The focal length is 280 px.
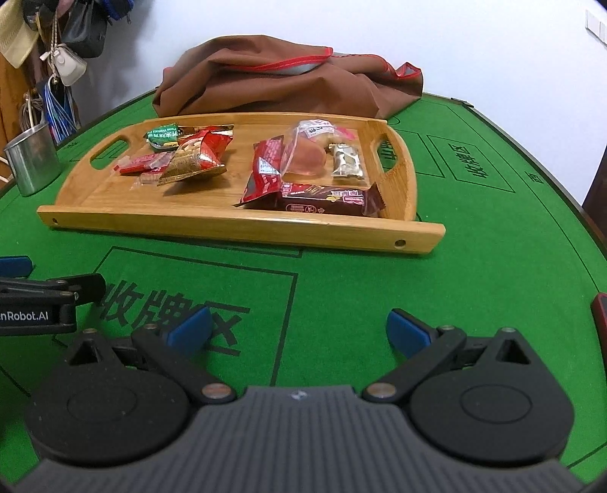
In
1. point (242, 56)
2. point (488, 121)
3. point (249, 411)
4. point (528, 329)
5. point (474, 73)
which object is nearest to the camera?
point (249, 411)

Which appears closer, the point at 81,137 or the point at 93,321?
the point at 93,321

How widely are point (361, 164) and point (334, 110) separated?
133 mm

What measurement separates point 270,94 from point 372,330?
0.333 metres

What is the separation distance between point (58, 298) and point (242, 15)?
88.0 cm

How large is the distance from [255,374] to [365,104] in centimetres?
36.0

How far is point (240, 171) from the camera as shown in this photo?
27.2 cm

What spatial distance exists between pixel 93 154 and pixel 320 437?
369mm

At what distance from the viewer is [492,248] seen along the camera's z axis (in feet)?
0.686

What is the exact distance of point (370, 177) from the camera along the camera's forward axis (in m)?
0.264

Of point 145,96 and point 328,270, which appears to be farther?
point 145,96

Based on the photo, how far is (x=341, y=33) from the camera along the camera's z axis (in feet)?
2.108

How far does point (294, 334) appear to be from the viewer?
6.04 inches

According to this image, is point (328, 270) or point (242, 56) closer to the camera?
point (328, 270)

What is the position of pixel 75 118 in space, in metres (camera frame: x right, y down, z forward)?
(-0.715, -0.391, 0.624)

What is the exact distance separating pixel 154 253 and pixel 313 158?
0.515 ft

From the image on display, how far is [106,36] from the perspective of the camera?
0.655 metres

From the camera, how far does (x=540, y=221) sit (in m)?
0.247

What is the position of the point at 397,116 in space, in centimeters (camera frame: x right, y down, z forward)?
(18.7, -23.8, 48.1)

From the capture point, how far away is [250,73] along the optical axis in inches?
13.62

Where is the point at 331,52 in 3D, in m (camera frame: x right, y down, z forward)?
(0.053, -0.320, 0.398)

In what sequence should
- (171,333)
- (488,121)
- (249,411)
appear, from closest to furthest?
(249,411)
(171,333)
(488,121)

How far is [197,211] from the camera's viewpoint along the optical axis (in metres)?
0.190
